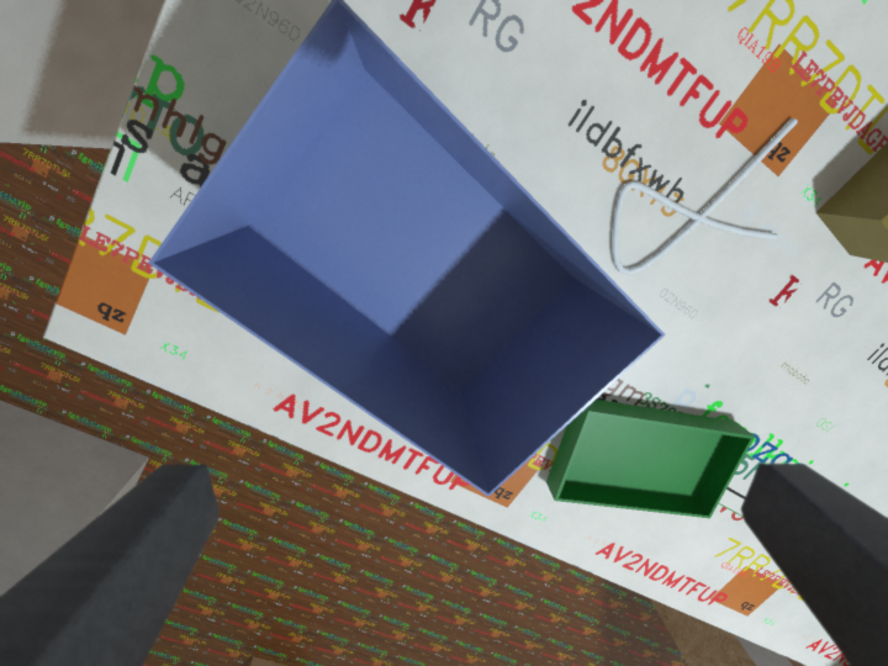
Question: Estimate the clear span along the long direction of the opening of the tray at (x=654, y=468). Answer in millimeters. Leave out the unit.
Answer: 159

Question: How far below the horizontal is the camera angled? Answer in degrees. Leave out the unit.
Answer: 68

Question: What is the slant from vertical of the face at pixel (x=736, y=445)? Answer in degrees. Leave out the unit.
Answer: 0

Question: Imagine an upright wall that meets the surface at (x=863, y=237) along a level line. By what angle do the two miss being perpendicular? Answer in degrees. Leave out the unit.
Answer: 90

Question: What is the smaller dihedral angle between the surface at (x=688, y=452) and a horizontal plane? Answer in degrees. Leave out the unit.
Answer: 0

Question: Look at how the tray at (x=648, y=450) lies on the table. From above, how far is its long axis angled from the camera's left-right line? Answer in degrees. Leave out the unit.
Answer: 12

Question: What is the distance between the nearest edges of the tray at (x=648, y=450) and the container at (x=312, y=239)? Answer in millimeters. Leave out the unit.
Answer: 85

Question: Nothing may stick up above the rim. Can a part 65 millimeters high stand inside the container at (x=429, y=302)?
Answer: yes

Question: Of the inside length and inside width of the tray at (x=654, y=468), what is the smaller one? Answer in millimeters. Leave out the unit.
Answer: 91

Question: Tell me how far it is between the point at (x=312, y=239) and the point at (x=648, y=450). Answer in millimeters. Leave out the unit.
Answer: 359

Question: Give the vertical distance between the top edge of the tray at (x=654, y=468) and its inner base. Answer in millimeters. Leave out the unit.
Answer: 22

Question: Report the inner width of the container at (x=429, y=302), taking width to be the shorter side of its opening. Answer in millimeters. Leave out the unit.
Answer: 133

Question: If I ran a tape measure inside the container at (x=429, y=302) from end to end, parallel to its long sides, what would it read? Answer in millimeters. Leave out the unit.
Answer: 211

